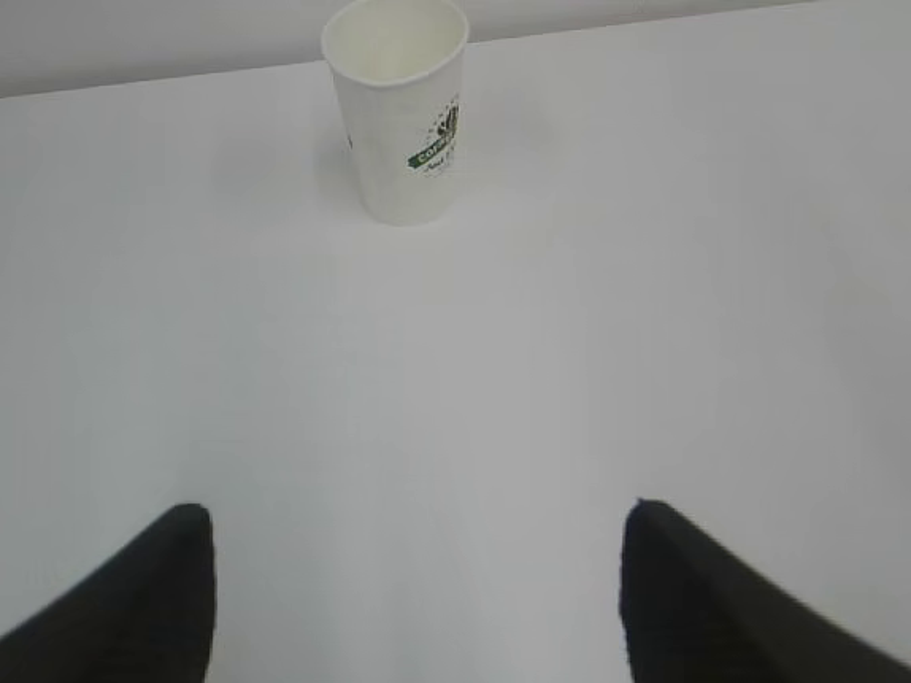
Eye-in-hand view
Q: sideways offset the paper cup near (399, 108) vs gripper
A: Left 0.7 cm.
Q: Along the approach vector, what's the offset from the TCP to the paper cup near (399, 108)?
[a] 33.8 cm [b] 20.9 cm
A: a
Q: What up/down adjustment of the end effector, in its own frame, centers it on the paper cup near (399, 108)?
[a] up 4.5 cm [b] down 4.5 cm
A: a
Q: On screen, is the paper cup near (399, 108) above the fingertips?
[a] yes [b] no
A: a
